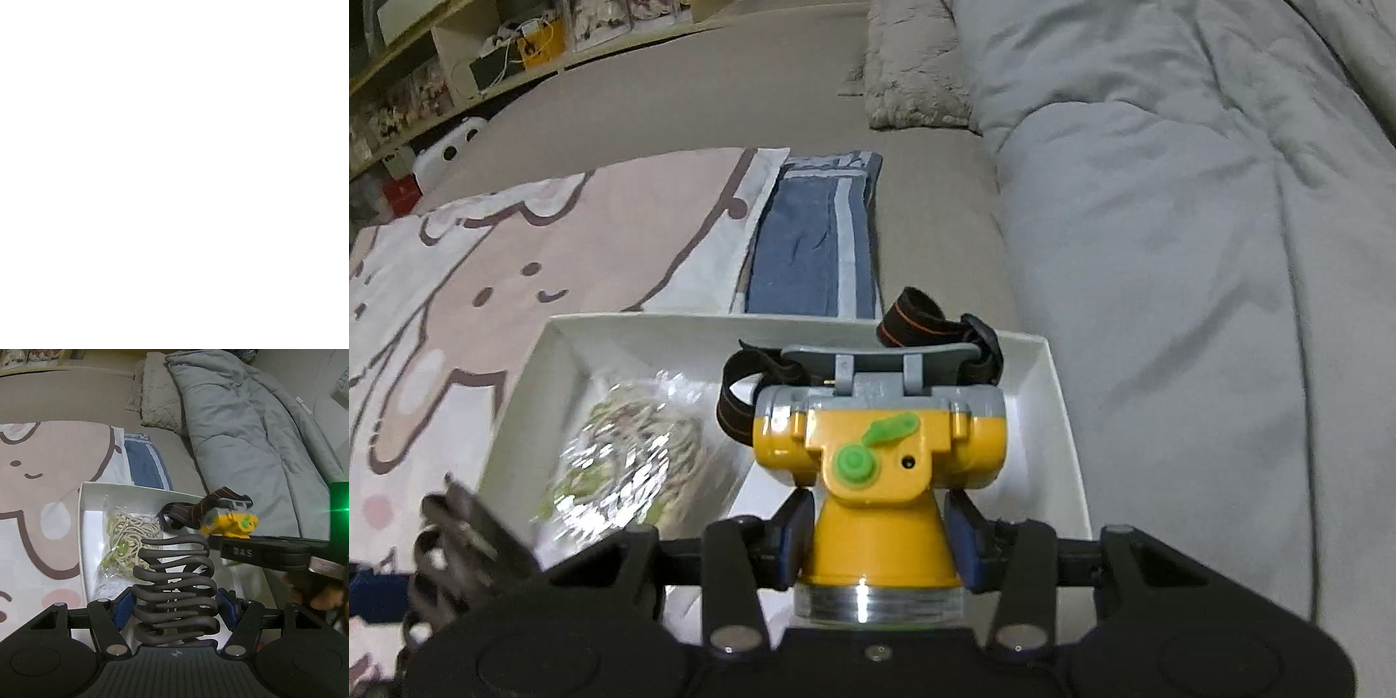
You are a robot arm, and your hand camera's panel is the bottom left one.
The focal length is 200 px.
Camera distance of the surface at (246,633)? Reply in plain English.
The z-distance from the camera to the surface at (246,633) is 6.6 cm.
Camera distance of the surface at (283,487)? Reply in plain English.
The z-distance from the camera to the surface at (283,487) is 36.1 cm.
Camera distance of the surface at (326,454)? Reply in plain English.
The z-distance from the camera to the surface at (326,454) is 44.4 cm.
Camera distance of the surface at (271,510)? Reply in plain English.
The z-distance from the camera to the surface at (271,510) is 33.3 cm.
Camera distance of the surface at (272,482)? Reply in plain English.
The z-distance from the camera to the surface at (272,482) is 36.7 cm.
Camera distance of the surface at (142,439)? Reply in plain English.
The z-distance from the camera to the surface at (142,439) is 43.4 cm.
